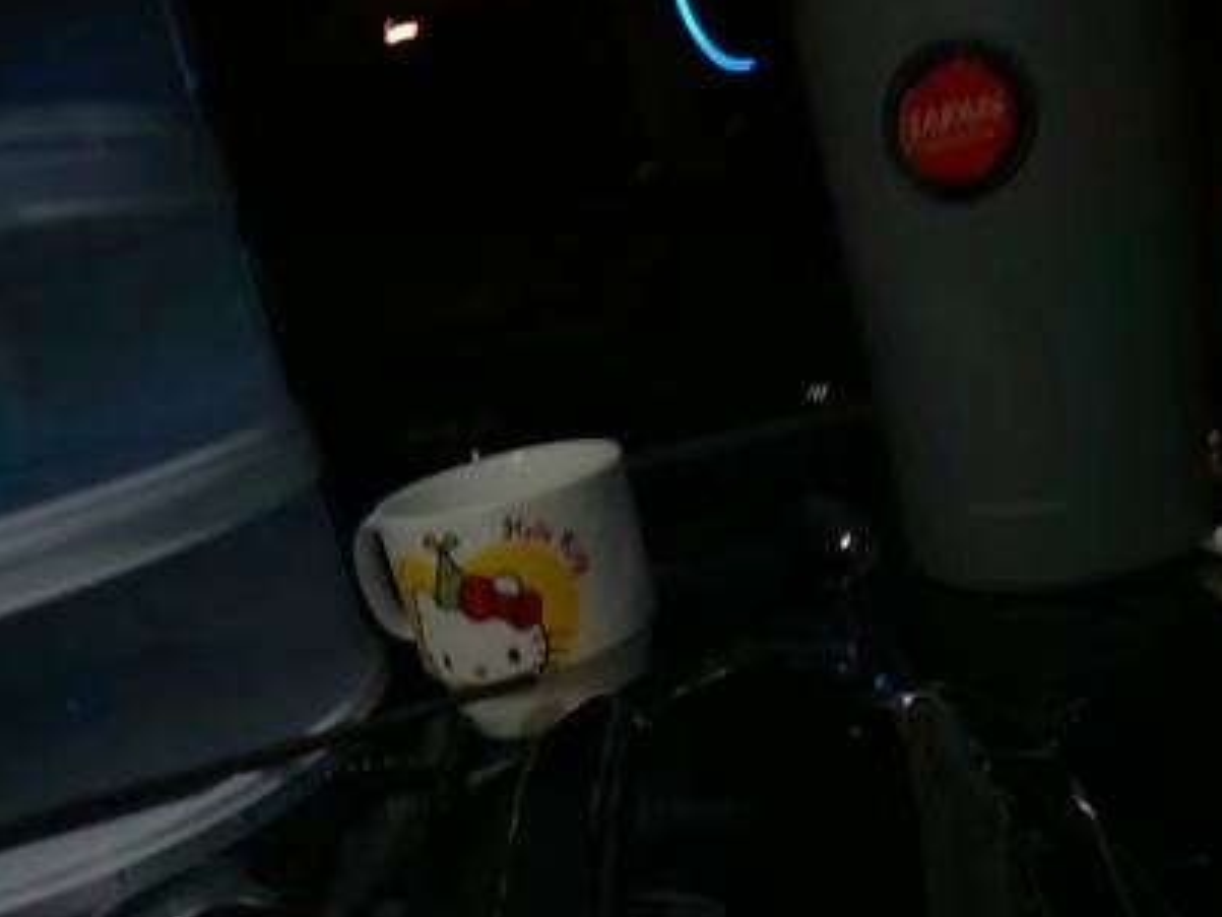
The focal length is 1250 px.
With fingers that open to 0.7 inches, is the red round badge narrow enough for the gripper to close around it? (Y/N)
N.

Which horizontal direction in the frame leads the red round badge to the mug?
Left.

Considering only the image's vertical axis, to reach the red round badge, which way does the mug need to move?
Up.

